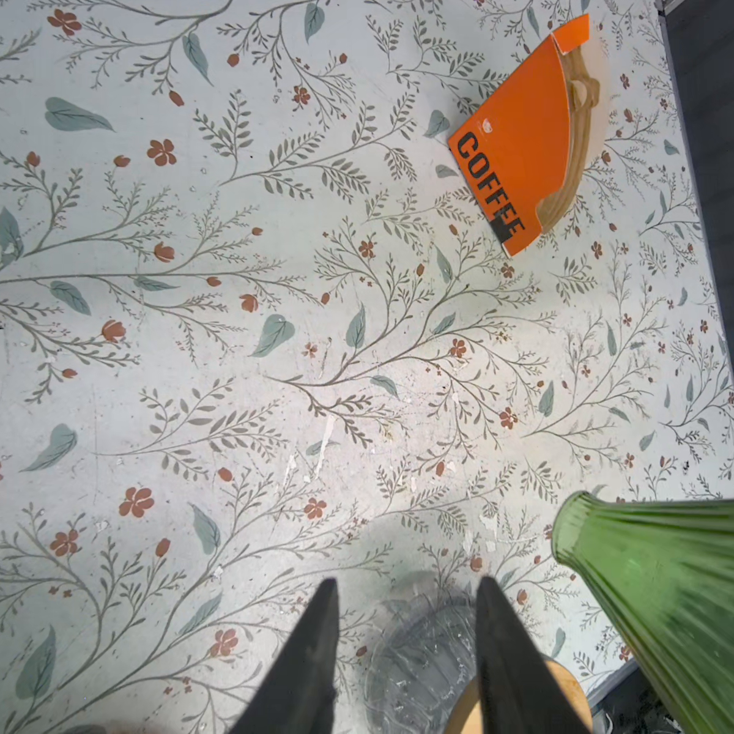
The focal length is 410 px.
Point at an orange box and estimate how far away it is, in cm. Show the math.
Position in the image: (522, 144)
Opposite edges: (499, 87), (583, 168)
Size in the image = sqrt((583 - 499)**2 + (168 - 87)**2) = 117 px
Real size ~ 8.4 cm
Depth = focal length * real size / size in the image = 410 * 8.4 / 117 = 29.4 cm
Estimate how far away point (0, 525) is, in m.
0.212
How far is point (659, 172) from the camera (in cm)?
50.4
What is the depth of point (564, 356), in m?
0.403
